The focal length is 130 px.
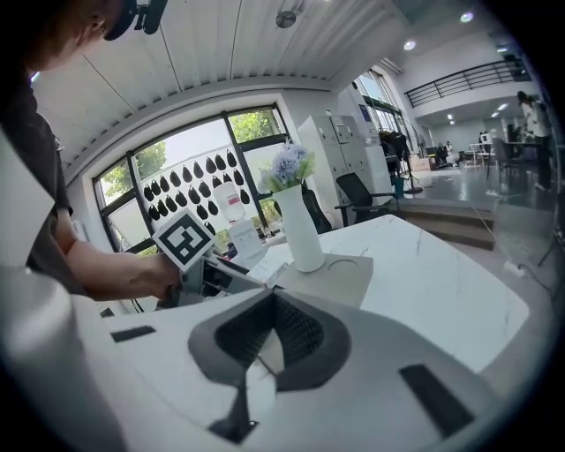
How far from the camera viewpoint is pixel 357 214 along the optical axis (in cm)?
128.5

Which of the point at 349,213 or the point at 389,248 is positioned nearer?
the point at 389,248

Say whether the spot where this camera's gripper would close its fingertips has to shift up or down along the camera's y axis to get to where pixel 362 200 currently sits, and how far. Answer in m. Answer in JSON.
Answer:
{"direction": "up", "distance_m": 0.331}

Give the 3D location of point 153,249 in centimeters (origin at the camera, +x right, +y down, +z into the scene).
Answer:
(-198.4, 38.5, 169.0)

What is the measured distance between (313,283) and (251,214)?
6.258ft

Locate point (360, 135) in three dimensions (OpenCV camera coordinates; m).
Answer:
(1.392, -1.483, 1.729)

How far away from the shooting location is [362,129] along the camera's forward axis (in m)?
2.252

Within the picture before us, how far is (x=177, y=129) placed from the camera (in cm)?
156.3

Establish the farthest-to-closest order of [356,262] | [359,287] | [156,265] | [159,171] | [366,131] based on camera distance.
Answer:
[366,131], [159,171], [356,262], [359,287], [156,265]

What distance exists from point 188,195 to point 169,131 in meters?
1.135

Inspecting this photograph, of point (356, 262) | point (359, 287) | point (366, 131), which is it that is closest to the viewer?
point (359, 287)

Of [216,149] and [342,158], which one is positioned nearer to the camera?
[342,158]

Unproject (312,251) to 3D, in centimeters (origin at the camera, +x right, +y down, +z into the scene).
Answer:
(10.0, 6.9, 34.8)

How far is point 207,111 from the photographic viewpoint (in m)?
1.550

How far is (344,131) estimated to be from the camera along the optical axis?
63.75 inches

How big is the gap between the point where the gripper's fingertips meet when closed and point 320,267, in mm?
295

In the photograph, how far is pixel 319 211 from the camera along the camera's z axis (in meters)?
1.498

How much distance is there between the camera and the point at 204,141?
175.5cm

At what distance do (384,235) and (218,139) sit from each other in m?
2.382

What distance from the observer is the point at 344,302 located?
0.751 ft

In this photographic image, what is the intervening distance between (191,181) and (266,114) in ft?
5.661

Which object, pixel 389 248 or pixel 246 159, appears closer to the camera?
pixel 389 248

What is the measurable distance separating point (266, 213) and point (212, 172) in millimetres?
1070

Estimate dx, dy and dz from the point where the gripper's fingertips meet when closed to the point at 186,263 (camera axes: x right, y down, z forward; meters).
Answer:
(-0.113, -0.002, 0.050)

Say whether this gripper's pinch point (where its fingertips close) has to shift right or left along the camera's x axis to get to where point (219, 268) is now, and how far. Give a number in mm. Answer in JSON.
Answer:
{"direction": "left", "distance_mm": 79}

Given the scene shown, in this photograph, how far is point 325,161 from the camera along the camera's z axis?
1.631 meters

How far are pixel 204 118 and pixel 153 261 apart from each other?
2522mm
